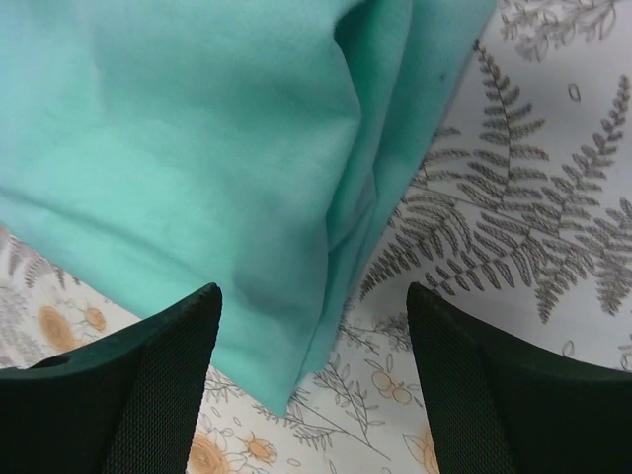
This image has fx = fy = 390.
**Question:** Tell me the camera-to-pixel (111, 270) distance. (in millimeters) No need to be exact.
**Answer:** 196 mm

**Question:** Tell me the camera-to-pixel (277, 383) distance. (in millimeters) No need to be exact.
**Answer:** 181 mm

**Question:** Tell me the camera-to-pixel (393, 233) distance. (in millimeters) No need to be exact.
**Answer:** 149 mm

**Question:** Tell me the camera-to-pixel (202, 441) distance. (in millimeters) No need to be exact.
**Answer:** 246 mm

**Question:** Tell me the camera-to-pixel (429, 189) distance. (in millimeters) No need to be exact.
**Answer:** 138 mm

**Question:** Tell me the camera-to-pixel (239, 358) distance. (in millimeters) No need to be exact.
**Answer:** 187 mm

